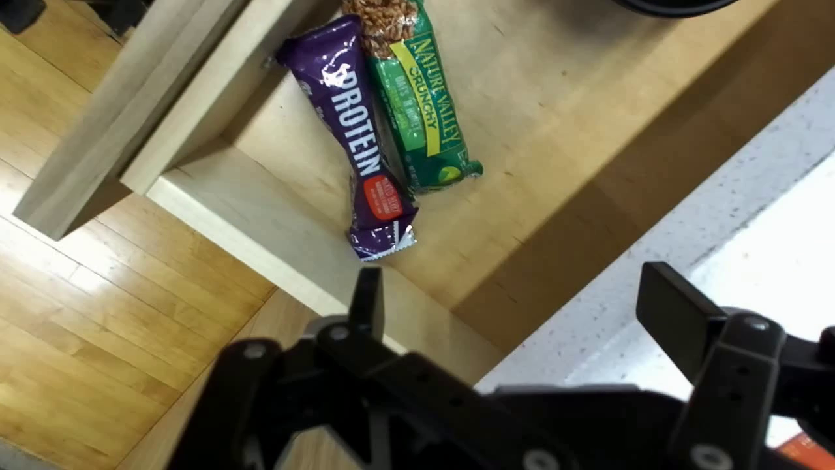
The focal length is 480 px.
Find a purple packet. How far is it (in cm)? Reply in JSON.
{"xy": [323, 56], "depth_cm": 25.1}
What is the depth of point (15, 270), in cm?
105.4
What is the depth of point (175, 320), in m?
1.129
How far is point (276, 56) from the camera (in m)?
0.250
